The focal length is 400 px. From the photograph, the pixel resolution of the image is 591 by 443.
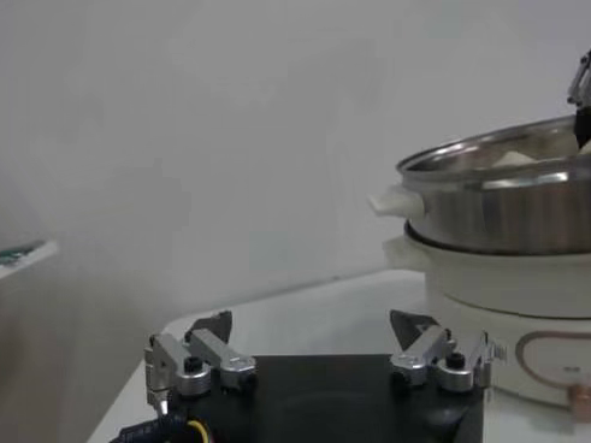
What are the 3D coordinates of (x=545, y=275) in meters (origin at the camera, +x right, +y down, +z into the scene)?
(0.198, 0.042, 0.312)

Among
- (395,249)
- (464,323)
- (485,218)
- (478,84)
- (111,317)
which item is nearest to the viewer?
(485,218)

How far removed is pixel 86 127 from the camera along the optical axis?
70.3 cm

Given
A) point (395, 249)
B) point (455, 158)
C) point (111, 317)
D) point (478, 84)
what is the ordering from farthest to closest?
point (111, 317)
point (478, 84)
point (455, 158)
point (395, 249)

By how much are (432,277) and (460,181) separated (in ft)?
0.395

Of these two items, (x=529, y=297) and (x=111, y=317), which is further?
(x=111, y=317)

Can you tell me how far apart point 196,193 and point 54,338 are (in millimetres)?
432

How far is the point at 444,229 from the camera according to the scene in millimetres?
370

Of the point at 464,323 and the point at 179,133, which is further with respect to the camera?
the point at 179,133

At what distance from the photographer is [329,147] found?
70.8 cm

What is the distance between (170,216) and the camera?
0.736 metres

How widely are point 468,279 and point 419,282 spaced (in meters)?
0.301

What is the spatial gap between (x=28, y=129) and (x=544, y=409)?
0.857 metres

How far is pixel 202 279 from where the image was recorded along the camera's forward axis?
0.762m

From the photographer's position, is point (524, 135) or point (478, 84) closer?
point (524, 135)

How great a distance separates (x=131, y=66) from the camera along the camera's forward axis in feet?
2.232

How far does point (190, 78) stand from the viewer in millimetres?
684

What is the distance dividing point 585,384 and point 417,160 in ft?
0.933

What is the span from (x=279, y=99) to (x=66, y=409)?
78.4 cm

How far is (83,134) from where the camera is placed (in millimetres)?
706

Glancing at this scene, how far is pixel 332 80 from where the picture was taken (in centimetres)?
68.3

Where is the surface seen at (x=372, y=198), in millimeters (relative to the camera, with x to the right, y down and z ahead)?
(86, -26, 446)

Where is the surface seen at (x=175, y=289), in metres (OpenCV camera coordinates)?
(-0.235, 0.133, 0.767)
